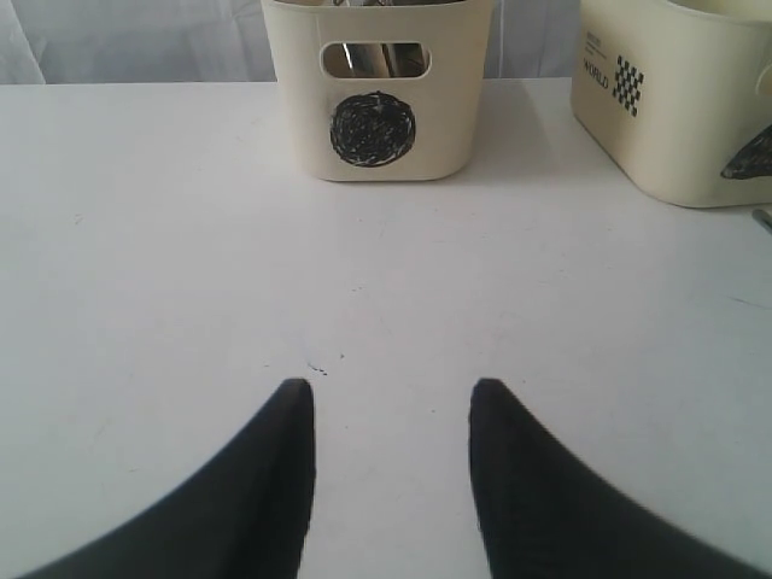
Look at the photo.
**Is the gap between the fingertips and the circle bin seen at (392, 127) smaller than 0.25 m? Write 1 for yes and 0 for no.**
0

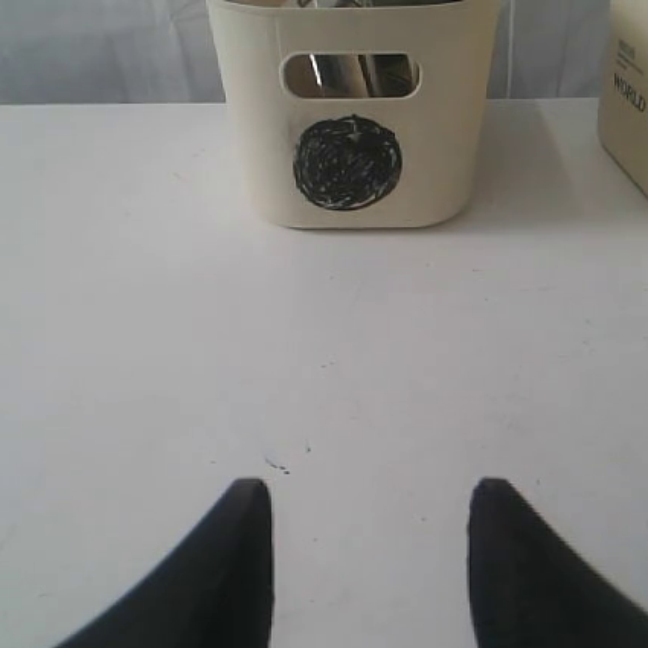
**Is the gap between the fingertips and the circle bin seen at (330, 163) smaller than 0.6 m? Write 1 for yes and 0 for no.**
1

